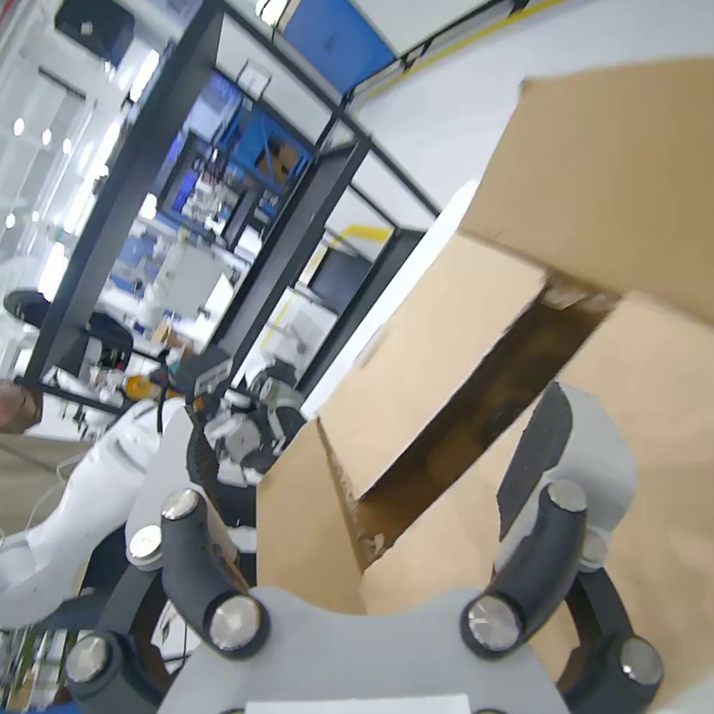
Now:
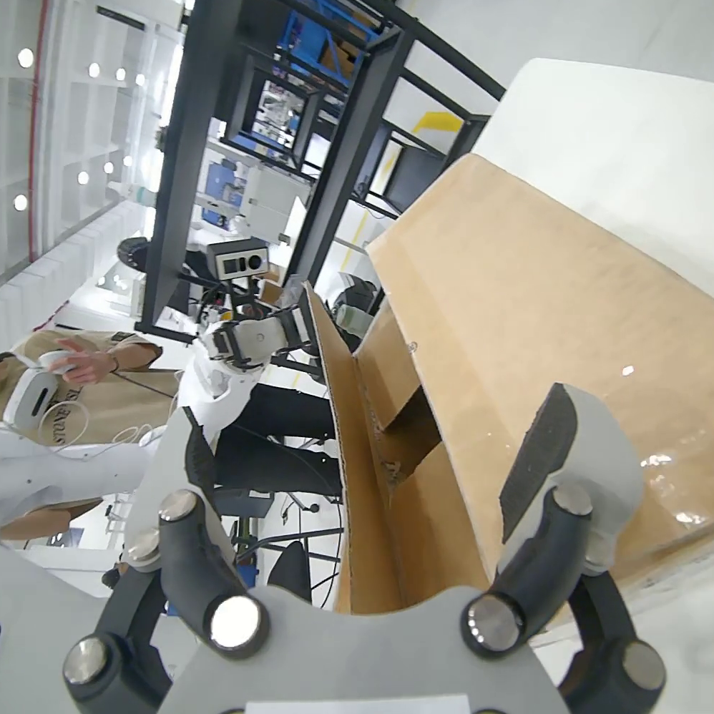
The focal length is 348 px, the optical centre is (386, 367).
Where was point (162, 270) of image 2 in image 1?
[65, 322]
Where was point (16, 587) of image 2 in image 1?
out of view
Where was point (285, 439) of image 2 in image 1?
hidden
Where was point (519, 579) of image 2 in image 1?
on the gripper
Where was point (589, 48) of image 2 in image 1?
hidden
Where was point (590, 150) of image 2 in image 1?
hidden
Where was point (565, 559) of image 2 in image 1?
on the gripper
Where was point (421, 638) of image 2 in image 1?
on the gripper
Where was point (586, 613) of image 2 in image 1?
on the gripper
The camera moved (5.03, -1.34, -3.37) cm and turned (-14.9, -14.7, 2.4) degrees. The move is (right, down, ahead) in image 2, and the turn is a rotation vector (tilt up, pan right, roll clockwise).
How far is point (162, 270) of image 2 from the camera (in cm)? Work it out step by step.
Same point in image 1: (65, 322)
Lens distortion: too large to triangulate
Estimated depth: about 74.1 cm
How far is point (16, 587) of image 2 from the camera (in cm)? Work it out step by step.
Same point in image 1: out of view, so can't triangulate
Estimated depth: about 32.8 cm
